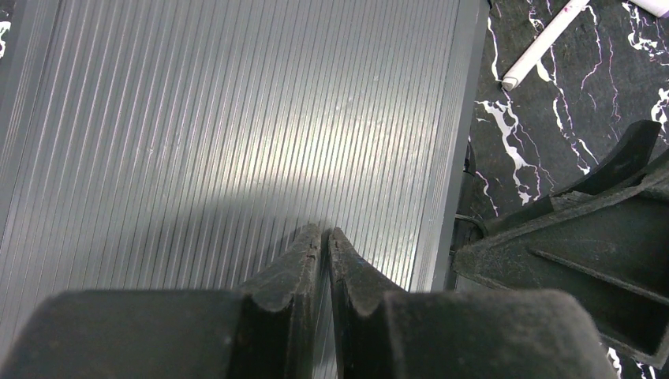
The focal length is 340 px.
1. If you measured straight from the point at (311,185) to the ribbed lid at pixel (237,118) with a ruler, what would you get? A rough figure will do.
0.04 metres.
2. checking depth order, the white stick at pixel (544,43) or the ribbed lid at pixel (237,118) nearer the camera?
The ribbed lid.
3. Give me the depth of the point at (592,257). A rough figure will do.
0.14 metres.
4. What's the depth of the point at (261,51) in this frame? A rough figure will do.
0.15 metres.
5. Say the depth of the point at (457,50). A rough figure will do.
0.16 metres.
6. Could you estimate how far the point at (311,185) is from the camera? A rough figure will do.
0.15 metres.
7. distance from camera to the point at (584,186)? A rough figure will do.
0.20 metres.
